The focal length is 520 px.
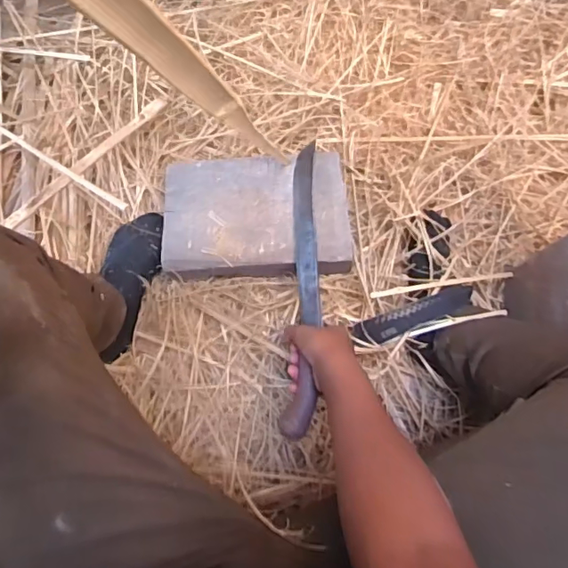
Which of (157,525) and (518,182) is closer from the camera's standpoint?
(157,525)

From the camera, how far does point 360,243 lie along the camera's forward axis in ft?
2.70

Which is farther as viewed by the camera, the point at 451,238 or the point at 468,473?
the point at 451,238

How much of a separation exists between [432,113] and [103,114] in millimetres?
575

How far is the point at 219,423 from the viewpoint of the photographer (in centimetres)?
75.6

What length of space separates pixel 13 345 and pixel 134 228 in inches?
18.63

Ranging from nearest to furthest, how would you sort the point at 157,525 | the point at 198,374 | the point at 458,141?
the point at 157,525 → the point at 198,374 → the point at 458,141

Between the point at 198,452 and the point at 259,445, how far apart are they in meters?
0.09

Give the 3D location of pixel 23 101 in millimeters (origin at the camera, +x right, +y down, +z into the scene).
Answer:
(-472, -331, 882)

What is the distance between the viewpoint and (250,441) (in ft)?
2.49

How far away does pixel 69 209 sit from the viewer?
0.86 m

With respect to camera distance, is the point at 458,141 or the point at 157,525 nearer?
the point at 157,525

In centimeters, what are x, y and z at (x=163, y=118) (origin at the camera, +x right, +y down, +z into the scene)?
(-21.2, -29.0, 86.8)

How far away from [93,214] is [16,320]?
52.2cm

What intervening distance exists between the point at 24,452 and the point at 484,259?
2.500 feet

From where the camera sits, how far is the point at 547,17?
1003 mm

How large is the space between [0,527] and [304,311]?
42.8 centimetres

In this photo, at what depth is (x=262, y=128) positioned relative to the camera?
0.85 metres

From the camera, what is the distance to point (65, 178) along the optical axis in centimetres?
74.5

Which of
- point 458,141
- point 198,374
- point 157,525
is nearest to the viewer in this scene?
point 157,525

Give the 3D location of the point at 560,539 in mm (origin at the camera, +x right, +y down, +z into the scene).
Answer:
(207, 187, 434)

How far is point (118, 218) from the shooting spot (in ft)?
2.85

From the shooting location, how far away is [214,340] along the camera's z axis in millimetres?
803
